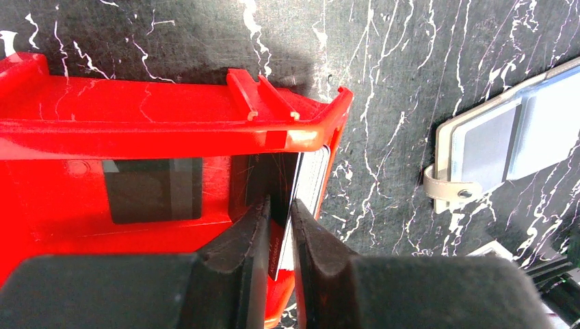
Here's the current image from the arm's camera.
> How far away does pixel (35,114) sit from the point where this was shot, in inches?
about 3.7in
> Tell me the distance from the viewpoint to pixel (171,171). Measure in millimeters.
about 171mm
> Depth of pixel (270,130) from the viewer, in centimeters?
about 9.9cm
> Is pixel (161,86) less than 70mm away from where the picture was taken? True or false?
false
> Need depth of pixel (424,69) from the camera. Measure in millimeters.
about 196mm
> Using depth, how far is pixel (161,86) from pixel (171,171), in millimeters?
about 51mm
